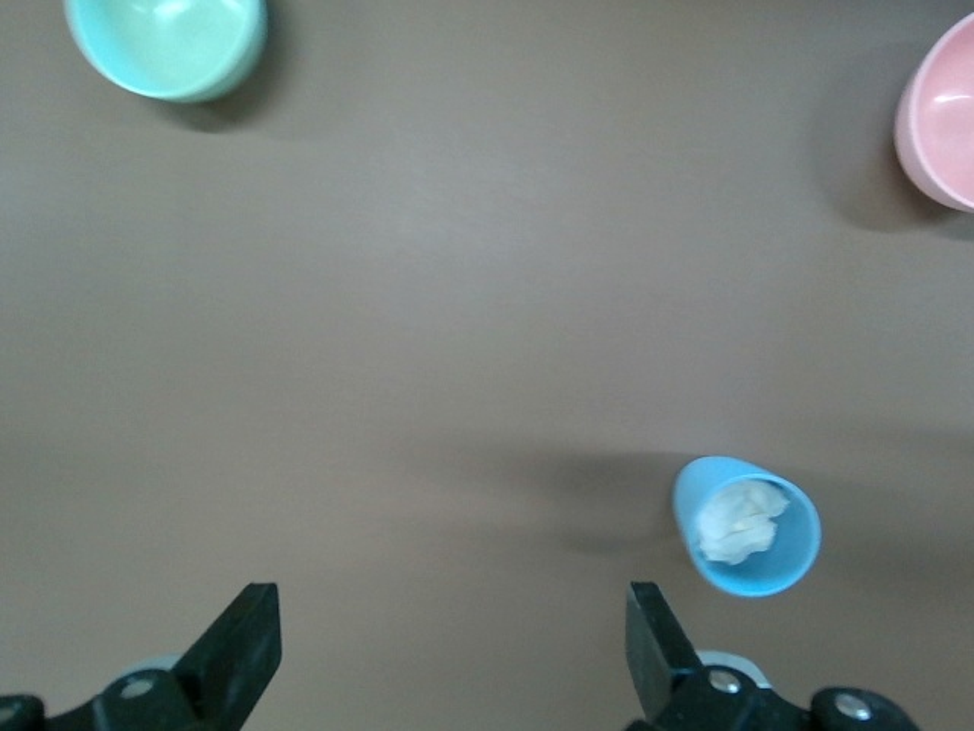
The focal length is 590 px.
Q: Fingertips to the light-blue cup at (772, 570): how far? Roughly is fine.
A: 12 inches
